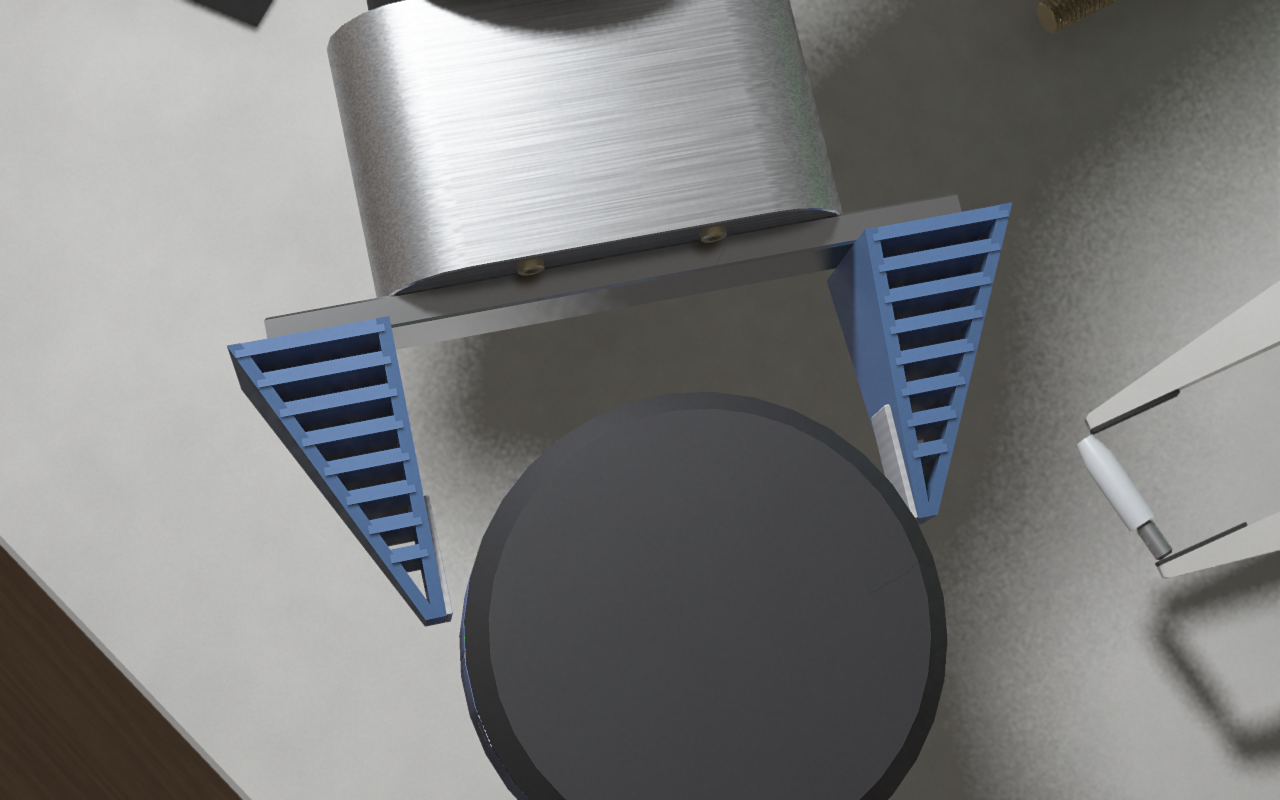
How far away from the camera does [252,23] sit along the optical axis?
2.371ft

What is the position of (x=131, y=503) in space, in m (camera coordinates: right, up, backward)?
(-0.166, -0.034, -0.666)

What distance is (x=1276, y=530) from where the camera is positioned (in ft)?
1.839

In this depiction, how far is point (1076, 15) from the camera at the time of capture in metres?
0.705

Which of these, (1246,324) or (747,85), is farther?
(1246,324)

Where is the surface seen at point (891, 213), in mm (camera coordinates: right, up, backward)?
(47, 35, -381)

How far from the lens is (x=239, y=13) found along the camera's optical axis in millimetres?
720

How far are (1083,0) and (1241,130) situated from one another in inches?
2.81

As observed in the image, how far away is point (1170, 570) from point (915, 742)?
0.768 ft

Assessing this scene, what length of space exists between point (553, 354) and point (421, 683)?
4.65 inches

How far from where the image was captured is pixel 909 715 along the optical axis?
0.352 meters

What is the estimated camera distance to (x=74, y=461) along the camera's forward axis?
2.202 ft

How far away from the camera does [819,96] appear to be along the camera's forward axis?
0.714 metres

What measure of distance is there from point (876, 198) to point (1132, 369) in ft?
0.341

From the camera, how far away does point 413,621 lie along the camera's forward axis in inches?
25.70

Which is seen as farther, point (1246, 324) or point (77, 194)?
point (77, 194)

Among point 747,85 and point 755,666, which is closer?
point 755,666

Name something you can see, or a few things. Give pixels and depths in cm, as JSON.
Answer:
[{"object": "can", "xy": [703, 613], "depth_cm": 35.2}]
